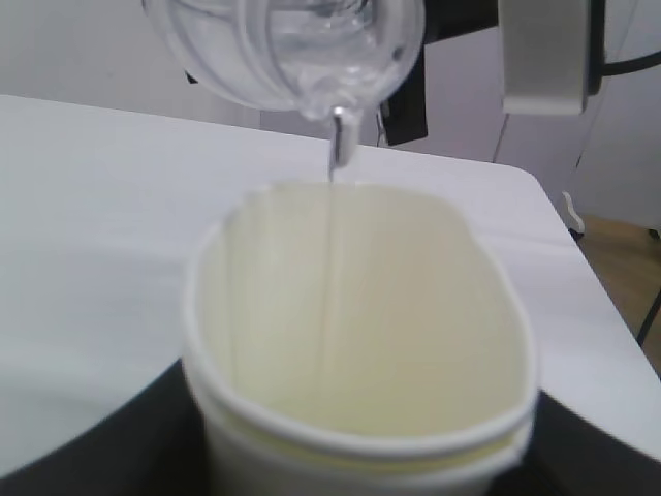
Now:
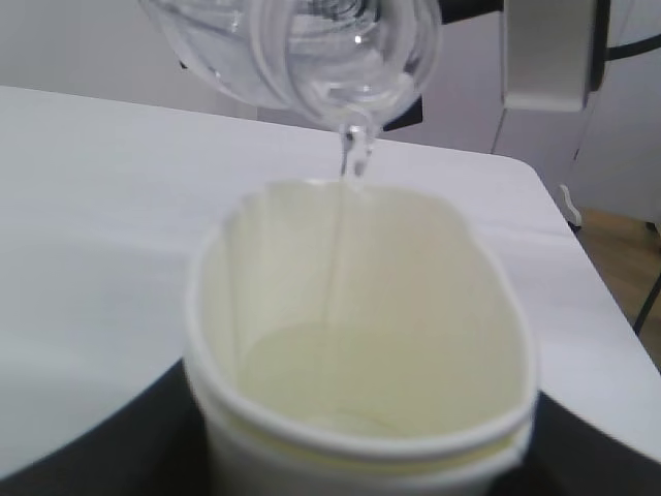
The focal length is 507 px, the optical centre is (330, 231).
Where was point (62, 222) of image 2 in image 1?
[66, 232]
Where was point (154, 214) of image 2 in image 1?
[157, 223]
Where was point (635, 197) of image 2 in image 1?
[637, 205]
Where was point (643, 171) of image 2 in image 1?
[645, 178]
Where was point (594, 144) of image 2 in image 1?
[595, 152]
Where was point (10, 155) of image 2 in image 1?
[15, 165]
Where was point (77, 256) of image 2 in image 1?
[81, 266]
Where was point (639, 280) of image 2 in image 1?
[642, 288]
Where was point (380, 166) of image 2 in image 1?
[382, 175]
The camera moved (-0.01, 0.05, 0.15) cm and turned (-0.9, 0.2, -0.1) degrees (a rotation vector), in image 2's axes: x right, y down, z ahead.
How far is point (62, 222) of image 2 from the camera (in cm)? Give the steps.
In image 1: (66, 232)
Lens distortion: small
Corrected for the turn = (66, 232) rotated by (0.9, -0.2, 0.1) degrees = (64, 224)
Parallax in x = 64 - 62 = 2 px, too small to triangulate
Depth by eye ≈ 32.5 cm
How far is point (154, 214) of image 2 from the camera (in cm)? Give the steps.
In image 1: (157, 223)
Lens distortion: small
Corrected for the turn = (157, 223) rotated by (0.9, -0.2, 0.1) degrees = (155, 215)
Parallax in x = 155 - 154 = 1 px, too small to triangulate
Depth by eye ≈ 34.5 cm
